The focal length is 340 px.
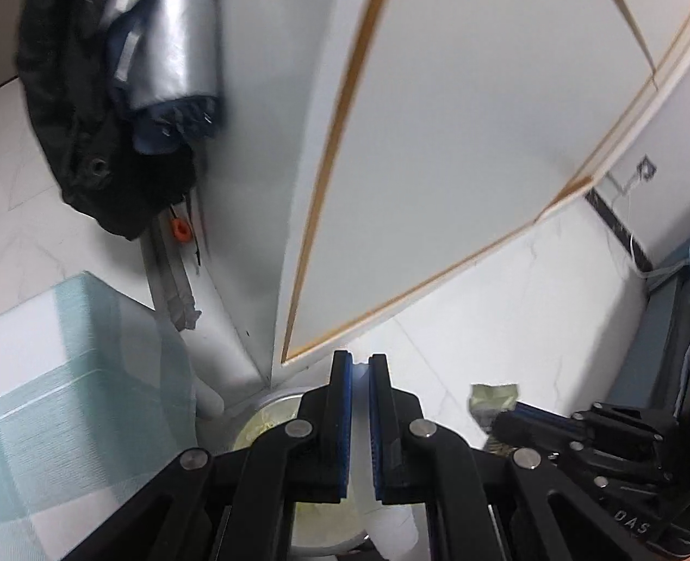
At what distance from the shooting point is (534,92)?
24.3 centimetres

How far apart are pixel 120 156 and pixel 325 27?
22.2 cm

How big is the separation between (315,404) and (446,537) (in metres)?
0.054

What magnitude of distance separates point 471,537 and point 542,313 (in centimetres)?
93.0

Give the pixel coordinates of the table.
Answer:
[32, 378]

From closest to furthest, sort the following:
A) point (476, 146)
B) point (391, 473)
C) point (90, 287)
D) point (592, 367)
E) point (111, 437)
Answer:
point (391, 473) < point (111, 437) < point (90, 287) < point (476, 146) < point (592, 367)

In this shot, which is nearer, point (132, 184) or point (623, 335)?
point (132, 184)

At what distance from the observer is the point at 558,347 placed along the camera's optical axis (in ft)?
2.504

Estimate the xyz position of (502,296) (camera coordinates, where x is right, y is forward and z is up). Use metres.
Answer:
(0.407, 0.799, -0.042)

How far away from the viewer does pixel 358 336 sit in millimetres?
652

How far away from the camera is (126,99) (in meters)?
0.204

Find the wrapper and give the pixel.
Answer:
[495,400]

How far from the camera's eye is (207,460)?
6.5cm

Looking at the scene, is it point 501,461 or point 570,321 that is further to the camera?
point 570,321

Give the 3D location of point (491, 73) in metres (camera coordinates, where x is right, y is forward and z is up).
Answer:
(0.106, 0.194, 0.153)

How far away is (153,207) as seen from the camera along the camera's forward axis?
33.3 centimetres

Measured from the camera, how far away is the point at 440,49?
15.7 cm

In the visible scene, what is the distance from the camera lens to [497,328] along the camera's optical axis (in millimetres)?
750

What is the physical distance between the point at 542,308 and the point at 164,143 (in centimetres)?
93.0
